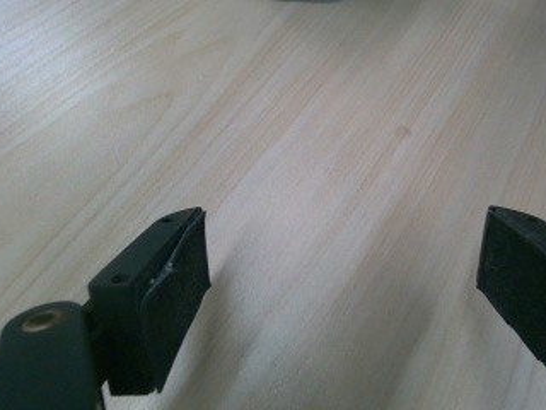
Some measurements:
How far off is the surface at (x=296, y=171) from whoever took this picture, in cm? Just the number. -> 13.9
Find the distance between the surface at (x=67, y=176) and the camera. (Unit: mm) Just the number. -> 141
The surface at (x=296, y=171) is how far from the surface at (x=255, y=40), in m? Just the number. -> 0.073
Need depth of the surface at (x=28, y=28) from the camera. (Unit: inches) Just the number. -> 7.0
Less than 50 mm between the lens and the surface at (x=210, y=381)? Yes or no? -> no
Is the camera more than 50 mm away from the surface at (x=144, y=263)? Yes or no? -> yes
